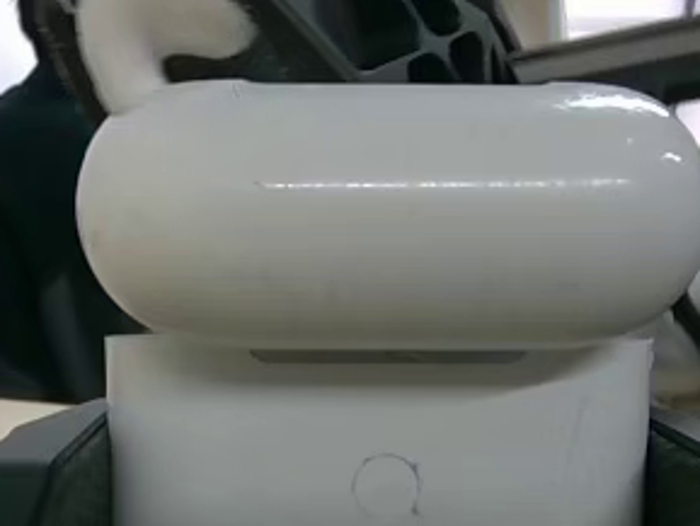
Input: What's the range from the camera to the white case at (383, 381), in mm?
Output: Roughly 84 millimetres from the viewpoint.
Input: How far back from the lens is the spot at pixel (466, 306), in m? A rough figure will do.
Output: Looks like 0.08 metres.
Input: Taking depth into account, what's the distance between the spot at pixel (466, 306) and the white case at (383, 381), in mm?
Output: Roughly 12 millimetres in a straight line.
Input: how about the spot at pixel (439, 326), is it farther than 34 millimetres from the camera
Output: yep
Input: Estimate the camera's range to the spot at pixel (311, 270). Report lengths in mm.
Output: It's about 76 millimetres away.
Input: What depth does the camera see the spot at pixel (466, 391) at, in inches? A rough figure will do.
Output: It's 3 inches away.
